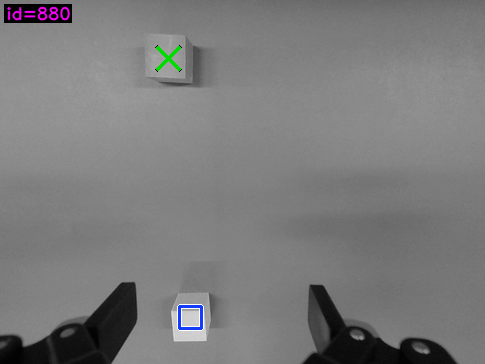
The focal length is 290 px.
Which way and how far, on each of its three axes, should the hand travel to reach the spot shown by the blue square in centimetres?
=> Left 8.2 centimetres, down 21.8 centimetres, forward 33.3 centimetres
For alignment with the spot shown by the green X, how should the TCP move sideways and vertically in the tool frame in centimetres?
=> Left 9.6 centimetres, up 20.8 centimetres
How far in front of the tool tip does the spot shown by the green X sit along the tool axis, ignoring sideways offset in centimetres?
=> 28.5 centimetres
